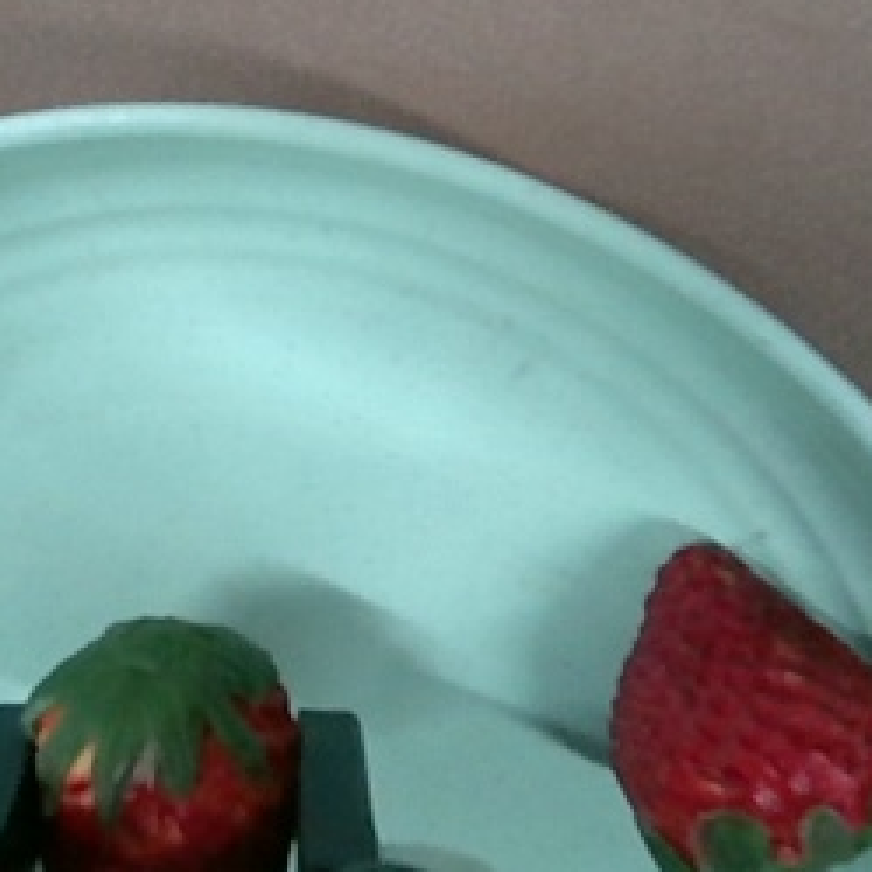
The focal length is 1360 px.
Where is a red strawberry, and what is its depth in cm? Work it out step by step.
Pixel: (761, 740)
Edges: (669, 563), (823, 870)
Size in pixels = √((823 - 669)² + (870 - 563)²) = 343 px
True size ≈ 3.6 cm
Depth = focal length × true size / size in pixels = 1360 × 3.6 / 343 = 14.3 cm
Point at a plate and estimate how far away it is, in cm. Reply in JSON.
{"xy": [334, 390], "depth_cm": 16.5}
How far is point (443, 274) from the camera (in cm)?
15.3
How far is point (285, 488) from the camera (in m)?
0.170
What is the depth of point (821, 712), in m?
0.141
